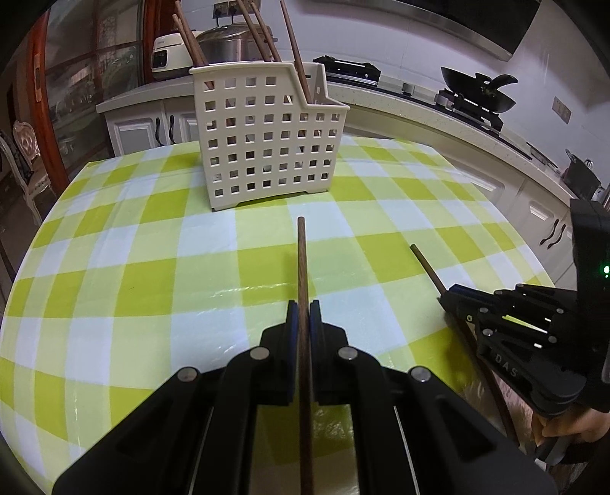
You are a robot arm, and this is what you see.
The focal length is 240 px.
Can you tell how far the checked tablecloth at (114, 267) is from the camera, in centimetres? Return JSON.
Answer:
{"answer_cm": 17.2}
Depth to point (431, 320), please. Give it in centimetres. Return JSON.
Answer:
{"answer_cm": 17.1}
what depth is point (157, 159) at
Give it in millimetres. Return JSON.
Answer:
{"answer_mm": 316}
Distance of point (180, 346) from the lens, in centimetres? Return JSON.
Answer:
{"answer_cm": 13.8}
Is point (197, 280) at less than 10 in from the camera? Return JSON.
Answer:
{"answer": true}
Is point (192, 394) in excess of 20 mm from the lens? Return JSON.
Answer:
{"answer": true}
